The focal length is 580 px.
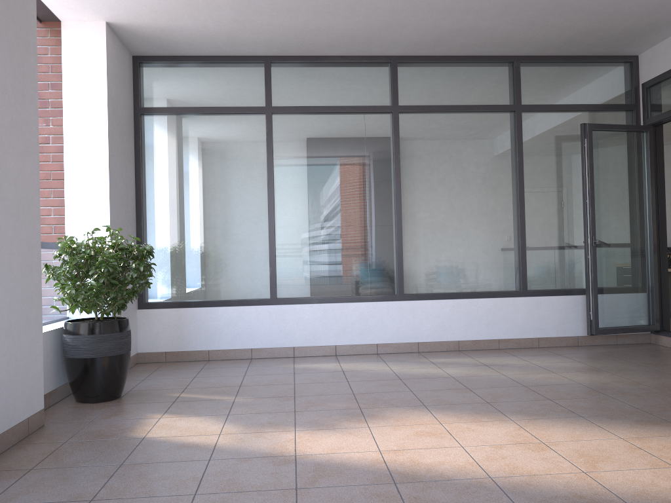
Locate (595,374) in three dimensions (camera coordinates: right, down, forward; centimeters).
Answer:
(195, 93, 436)

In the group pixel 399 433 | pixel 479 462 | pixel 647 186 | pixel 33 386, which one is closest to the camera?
pixel 479 462

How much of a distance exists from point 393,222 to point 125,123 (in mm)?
2639

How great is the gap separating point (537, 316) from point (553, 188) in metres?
1.28

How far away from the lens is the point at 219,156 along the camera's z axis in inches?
219

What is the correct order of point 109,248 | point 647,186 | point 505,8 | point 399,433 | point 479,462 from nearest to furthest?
point 479,462 < point 399,433 < point 109,248 < point 505,8 < point 647,186

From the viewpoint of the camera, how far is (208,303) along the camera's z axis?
5511 mm

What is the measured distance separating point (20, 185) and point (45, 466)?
1.48m

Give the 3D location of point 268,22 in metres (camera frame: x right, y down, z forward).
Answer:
(-0.56, -1.90, 4.82)

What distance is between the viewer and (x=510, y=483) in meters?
2.33

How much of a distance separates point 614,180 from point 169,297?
441 centimetres

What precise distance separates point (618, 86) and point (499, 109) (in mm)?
1269

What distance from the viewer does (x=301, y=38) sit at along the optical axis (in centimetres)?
518

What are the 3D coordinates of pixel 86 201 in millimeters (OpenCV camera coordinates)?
(-2007, -403, 4677)

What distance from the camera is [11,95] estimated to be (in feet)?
10.1

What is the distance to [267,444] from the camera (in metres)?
2.91

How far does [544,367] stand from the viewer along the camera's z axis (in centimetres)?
472

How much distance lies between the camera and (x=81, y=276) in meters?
3.91

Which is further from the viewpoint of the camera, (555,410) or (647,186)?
(647,186)

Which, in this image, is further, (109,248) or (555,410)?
(109,248)

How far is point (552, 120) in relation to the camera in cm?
582

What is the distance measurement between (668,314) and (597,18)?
115 inches

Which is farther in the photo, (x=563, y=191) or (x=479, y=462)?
(x=563, y=191)
